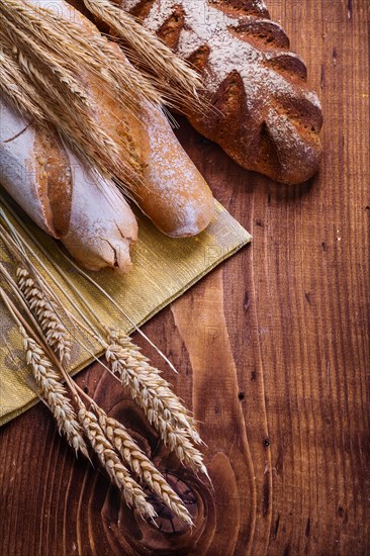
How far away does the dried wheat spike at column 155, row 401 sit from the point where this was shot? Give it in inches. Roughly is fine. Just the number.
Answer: 20
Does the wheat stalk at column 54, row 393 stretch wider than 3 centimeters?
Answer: no
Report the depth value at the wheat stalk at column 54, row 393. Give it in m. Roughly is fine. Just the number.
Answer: 0.53
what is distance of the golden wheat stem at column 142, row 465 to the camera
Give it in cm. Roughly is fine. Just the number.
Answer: 52
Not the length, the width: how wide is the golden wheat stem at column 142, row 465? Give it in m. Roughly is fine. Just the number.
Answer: 0.01
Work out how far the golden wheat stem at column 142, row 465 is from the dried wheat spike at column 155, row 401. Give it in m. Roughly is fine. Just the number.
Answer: 0.03
